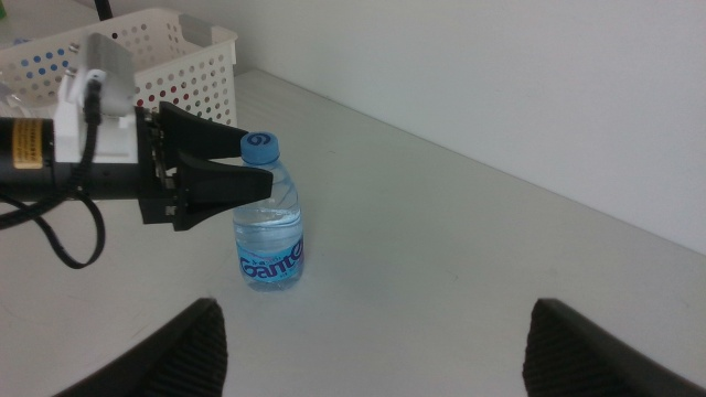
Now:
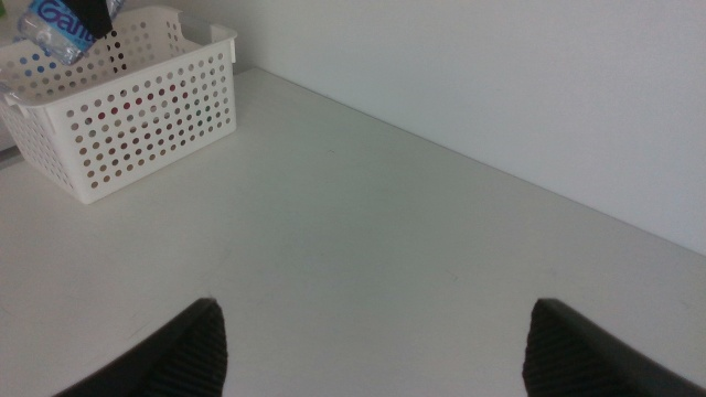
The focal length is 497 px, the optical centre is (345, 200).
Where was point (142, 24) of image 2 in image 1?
[143, 26]
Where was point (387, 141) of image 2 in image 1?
[387, 142]
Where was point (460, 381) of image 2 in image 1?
[461, 380]
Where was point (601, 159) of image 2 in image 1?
[601, 159]
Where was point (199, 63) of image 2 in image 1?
[199, 65]
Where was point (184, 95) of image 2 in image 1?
[185, 96]
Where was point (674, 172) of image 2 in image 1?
[673, 172]
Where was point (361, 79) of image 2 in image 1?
[361, 81]
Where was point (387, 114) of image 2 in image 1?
[387, 115]
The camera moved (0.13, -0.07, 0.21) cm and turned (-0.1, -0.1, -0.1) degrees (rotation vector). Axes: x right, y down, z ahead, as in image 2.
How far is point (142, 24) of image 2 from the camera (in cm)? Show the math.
Match in image 1: (143, 26)
Lens distortion: small
With the camera's turn undone = (143, 26) rotated by (0.1, 0.1, 0.1) degrees = (144, 25)
Shift in x = 144 - 142 = 2 px, too small to triangulate
Estimated depth ~ 75.2 cm
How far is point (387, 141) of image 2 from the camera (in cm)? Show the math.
Match in image 1: (387, 142)
Lens distortion: small
With the camera's turn undone = (387, 142) rotated by (0.1, 0.1, 0.1) degrees = (388, 141)
Shift in x = 388 - 387 = 1 px, too small to triangulate
Estimated depth ~ 75.1 cm
